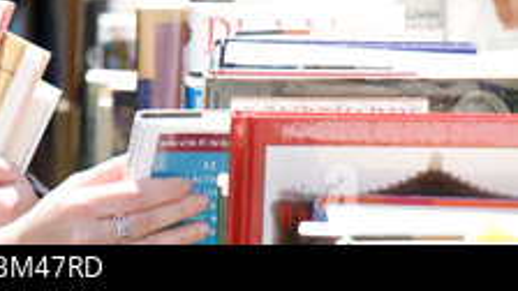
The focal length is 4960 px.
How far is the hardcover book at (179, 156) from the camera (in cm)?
357.3
